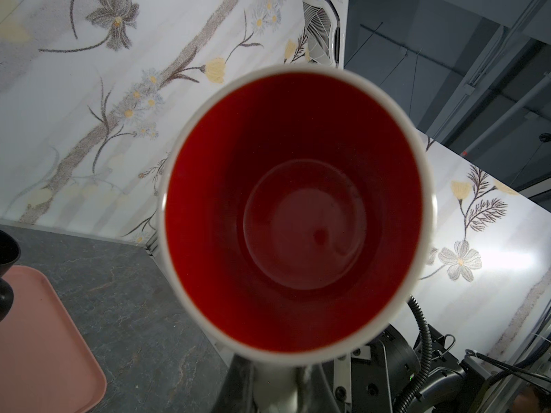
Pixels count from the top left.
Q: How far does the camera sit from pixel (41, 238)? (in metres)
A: 0.509 metres.
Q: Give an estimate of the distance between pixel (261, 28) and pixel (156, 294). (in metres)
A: 0.809 metres.
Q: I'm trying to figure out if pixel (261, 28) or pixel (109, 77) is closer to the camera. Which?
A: Pixel (109, 77).
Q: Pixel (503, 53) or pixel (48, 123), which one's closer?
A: Pixel (48, 123).
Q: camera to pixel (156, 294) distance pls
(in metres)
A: 0.667 metres.
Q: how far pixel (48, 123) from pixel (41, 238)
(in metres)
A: 0.233 metres.
